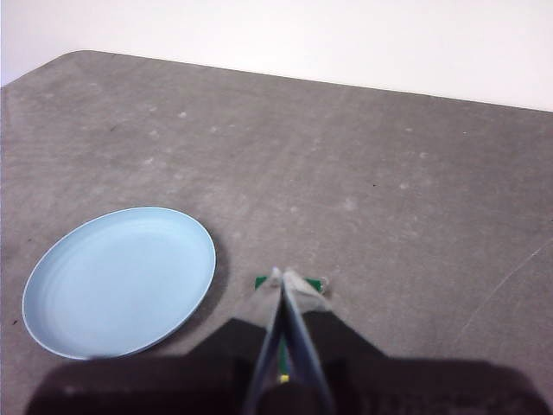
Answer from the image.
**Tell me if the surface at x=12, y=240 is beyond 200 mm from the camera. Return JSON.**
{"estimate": true}

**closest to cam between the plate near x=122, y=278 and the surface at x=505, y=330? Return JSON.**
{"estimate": "surface at x=505, y=330"}

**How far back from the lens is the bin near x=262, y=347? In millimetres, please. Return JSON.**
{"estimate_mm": null}

